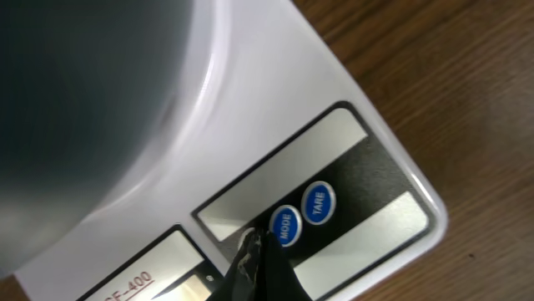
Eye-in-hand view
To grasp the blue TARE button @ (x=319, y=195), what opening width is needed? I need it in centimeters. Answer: About 1 centimeter.
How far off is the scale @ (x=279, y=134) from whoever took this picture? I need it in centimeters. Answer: That's 9 centimeters.
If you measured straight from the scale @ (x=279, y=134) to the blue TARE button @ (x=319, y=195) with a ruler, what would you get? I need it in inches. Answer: 1 inch
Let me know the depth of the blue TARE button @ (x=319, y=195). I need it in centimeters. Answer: Roughly 9 centimeters.
